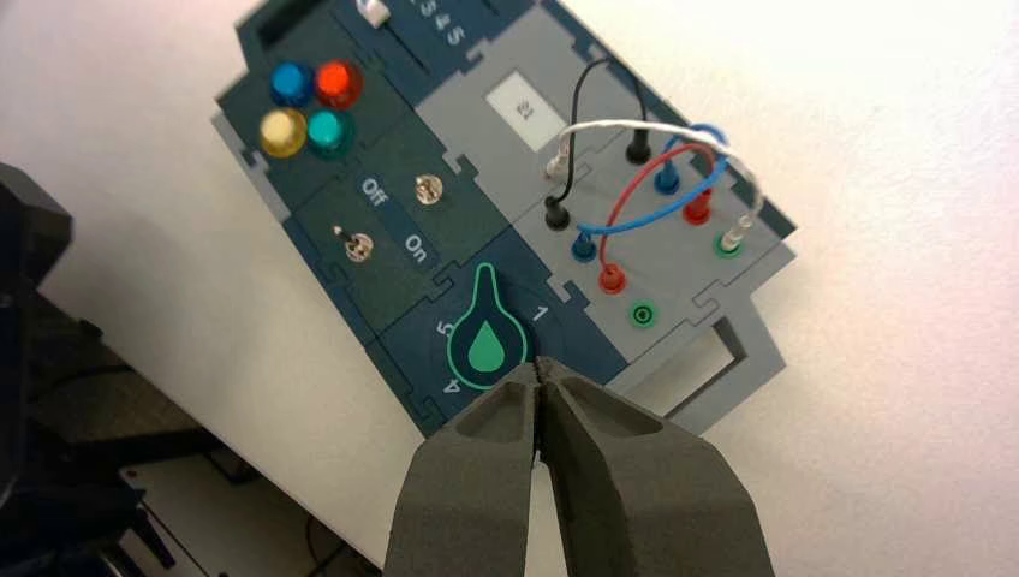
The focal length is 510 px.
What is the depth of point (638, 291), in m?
0.267
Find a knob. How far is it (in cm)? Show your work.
Pixel: (487, 344)
Edges: (447, 344), (509, 314)
Apparent span = √((509 - 447)² + (344 - 314)²) = 69 px
Actual span ≈ 3.6 cm
Depth = focal length × actual span / apparent span = 510 × 3.6 / 69 = 26.6 cm
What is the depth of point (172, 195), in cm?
45.1
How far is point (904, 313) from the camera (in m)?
0.290
